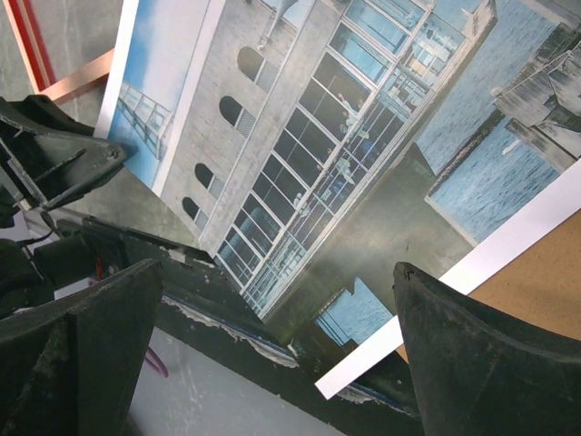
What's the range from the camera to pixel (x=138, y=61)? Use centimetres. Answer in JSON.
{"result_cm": 30}

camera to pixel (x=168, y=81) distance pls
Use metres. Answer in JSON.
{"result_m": 0.29}

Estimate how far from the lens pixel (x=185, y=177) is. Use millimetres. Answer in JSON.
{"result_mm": 313}

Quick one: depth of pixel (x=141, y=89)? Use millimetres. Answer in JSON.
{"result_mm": 306}

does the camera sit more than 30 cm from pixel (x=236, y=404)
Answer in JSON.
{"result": true}

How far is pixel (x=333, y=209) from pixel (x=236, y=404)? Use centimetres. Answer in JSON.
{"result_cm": 29}

